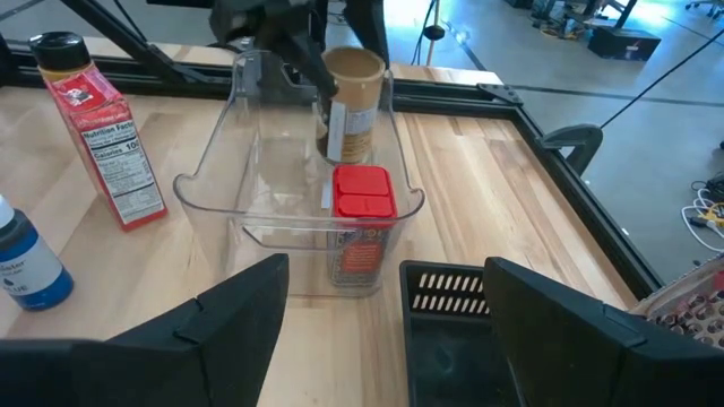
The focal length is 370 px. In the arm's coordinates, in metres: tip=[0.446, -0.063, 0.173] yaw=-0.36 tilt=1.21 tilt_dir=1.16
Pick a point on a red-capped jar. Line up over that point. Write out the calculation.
Red-capped jar: pixel (362, 231)
Where the gripper would land: below the picture
Gap right in the picture: about 0.002 m
Gap up in the picture: about 0.105 m
Picture right, in the arm's axes = (cos(yaw), sin(yaw)) = (cos(-0.36), sin(-0.36)) = (0.936, -0.352)
Picture up, in the arm's axes = (-sin(yaw), cos(yaw)) = (0.352, 0.936)
Move = gap right * picture right + gap up * picture up = 0.002 * (0.936, -0.352) + 0.105 * (0.352, 0.936) = (0.039, 0.098) m
New position = tip + move = (0.446, -0.063) + (0.039, 0.098) = (0.485, 0.035) m
Length of the move = sqrt(0.039^2 + 0.098^2) = 0.105 m
Lined up before the move (within 0.02 m)? 0.105 >= 0.02, so no
